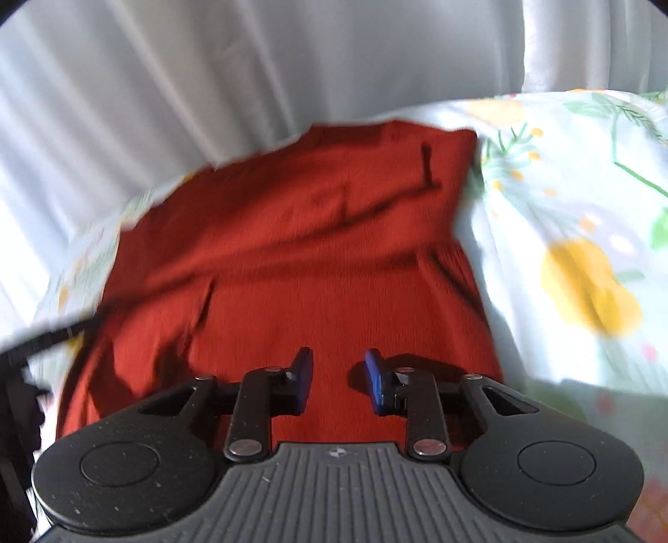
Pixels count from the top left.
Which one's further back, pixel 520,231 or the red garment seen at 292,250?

red garment seen at 292,250

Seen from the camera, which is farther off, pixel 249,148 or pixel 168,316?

pixel 249,148

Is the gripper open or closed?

It is open.

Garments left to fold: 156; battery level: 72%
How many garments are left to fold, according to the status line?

156 garments

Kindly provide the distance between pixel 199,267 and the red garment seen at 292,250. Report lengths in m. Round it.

0.10

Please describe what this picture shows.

A black two-fingered gripper is positioned in front of a red ribbed garment lying on a white cloth with a colourful fruit and leaf pattern, with a pale curtain-like fabric behind it.

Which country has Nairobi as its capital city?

Kenya

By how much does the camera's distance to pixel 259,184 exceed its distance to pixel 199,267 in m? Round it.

0.04

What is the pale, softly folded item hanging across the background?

It appears to be a curtain.

